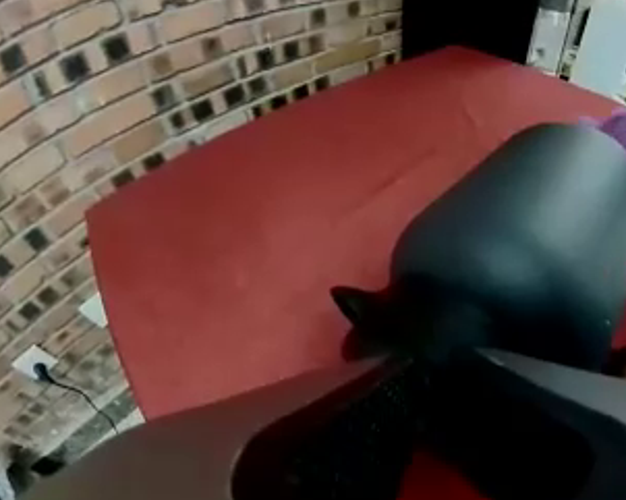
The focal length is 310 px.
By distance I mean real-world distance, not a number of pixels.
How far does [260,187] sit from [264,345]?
185 mm

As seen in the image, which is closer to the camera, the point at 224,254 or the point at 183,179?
the point at 224,254

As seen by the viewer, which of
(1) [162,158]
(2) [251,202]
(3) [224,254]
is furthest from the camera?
(1) [162,158]

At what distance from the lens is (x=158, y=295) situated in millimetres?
305

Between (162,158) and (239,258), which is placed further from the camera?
(162,158)

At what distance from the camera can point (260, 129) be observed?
45.4cm

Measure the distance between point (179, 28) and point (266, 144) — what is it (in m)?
0.340

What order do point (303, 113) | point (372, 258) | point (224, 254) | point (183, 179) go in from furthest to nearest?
point (303, 113)
point (183, 179)
point (224, 254)
point (372, 258)

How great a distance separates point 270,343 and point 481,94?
0.489m

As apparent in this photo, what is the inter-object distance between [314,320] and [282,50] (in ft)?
2.120

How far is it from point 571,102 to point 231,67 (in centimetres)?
69.2

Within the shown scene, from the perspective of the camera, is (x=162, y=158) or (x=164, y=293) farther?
(x=162, y=158)

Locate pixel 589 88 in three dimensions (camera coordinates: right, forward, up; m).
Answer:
(1.415, 1.056, 0.842)

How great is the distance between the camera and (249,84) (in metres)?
0.671

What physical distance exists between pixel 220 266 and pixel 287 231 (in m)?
0.070

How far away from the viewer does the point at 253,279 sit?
11.64 inches

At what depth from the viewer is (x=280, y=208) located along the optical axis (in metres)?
0.344

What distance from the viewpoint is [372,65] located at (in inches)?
32.15

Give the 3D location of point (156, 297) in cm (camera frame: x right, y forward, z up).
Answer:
(-14.5, 30.4, -4.6)

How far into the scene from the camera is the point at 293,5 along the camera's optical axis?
0.591 meters

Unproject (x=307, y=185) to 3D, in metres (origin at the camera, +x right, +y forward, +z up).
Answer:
(-0.008, 0.359, 0.072)

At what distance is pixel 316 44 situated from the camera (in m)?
0.686

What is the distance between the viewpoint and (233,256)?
317 millimetres
